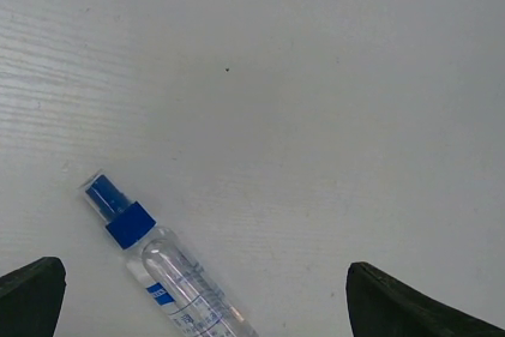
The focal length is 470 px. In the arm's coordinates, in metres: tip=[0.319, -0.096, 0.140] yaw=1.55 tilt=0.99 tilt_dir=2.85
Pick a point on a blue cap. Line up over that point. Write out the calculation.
Blue cap: pixel (126, 217)
Spot straight below the gripper: (137, 257)
Offset right in the image ≈ -0.006 m
Offset up in the image ≈ 0.021 m
Image right, in the arm's axes = (cos(yaw), sin(yaw)) = (cos(1.55), sin(1.55)) = (0.021, 1.000)
Image up, in the arm's axes = (-sin(yaw), cos(yaw)) = (-1.000, 0.021)
Move = offset right × image right + offset up × image up = -0.006 × (0.021, 1.000) + 0.021 × (-1.000, 0.021) = (-0.021, -0.006) m
Goal = tip + move = (0.319, -0.096) + (-0.021, -0.006) = (0.298, -0.102) m
Length of the move = √((-0.021)² + (-0.006)²) = 0.022 m
Already lined up (within 0.02 m)? 0.022 ≥ 0.02, so no
